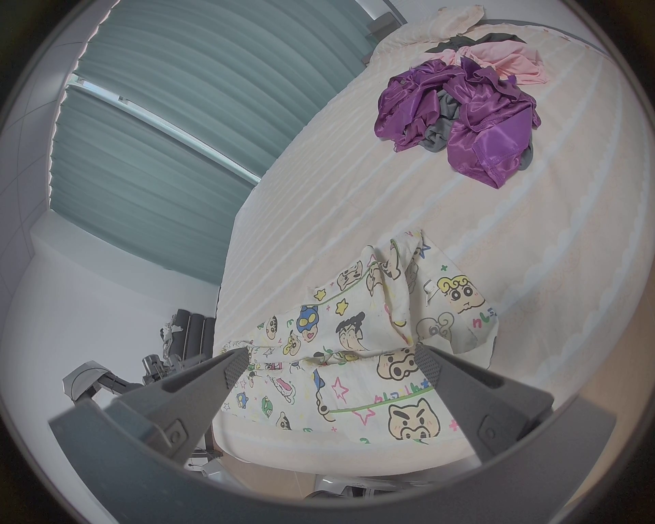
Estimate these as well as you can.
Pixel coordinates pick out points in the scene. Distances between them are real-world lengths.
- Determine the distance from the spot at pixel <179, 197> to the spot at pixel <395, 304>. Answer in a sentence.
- Measured in 3D, the distance from the spot at pixel <179, 197> to the spot at pixel <395, 304> is 203.5 cm.
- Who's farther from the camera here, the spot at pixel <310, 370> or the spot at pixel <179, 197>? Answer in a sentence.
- Ranking the spot at pixel <310, 370> and the spot at pixel <179, 197> by depth, the farther comes out as the spot at pixel <179, 197>.
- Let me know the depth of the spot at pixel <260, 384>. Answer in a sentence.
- The distance between the lens and the spot at pixel <260, 384> is 28.5 cm.
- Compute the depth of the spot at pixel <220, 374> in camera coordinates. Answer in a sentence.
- The camera is separated from the spot at pixel <220, 374> by 6.2 cm.
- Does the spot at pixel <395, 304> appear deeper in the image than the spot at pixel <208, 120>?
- No.
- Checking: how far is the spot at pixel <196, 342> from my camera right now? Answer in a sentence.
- The distance between the lens and the spot at pixel <196, 342> is 158.2 cm.
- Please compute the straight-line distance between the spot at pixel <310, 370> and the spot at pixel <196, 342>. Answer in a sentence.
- distance from the spot at pixel <310, 370> to the spot at pixel <196, 342> is roughly 213.3 cm
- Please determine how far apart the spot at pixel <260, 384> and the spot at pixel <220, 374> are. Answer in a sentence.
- Taking depth into account, the spot at pixel <260, 384> and the spot at pixel <220, 374> are 30.1 cm apart.
